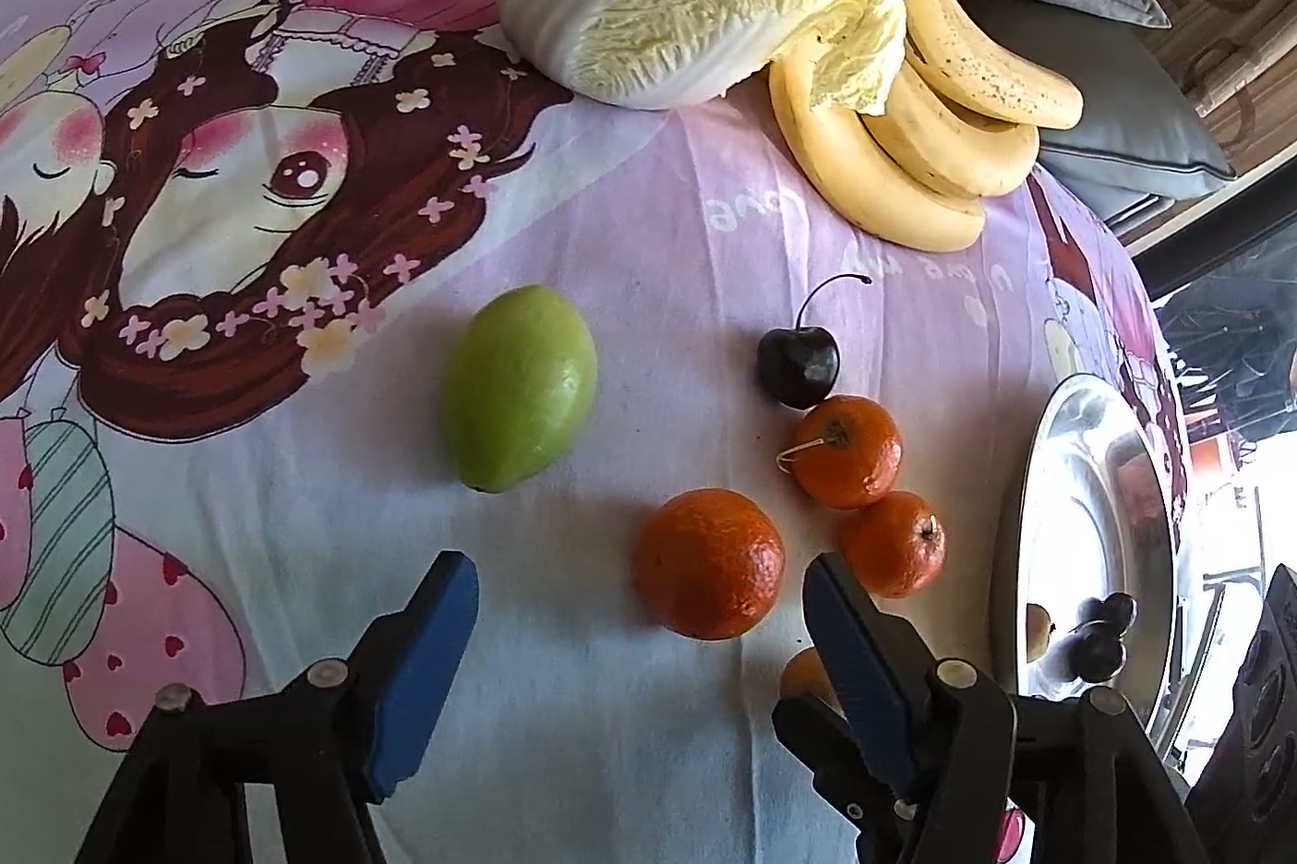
The longest measurement of the green fruit near (x=523, y=369) is around 2.1 inches.
Between the large orange near (x=708, y=561) and the dark cherry near (x=795, y=361), the lens is nearest to the large orange.
The estimated width of the green fruit near (x=523, y=369) is 1.4 inches.
Measured from the camera, the green fruit near (x=523, y=369) is 5.1 inches away.
